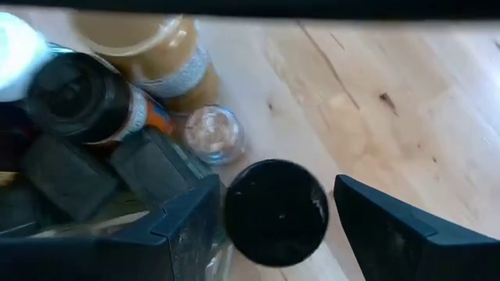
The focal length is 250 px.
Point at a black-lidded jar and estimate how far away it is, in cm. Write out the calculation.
Location: (275, 211)
Endpoints: (223, 213), (328, 213)
Size in pixels = 328 - 223 = 105 px
Physical size ≈ 4.3 cm
Distance from the camera = focal length × physical size / size in pixels = 250 × 4.3 / 105 = 10.2 cm
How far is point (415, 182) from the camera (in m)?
0.213
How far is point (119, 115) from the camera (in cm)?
13.3
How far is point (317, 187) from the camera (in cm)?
10.6
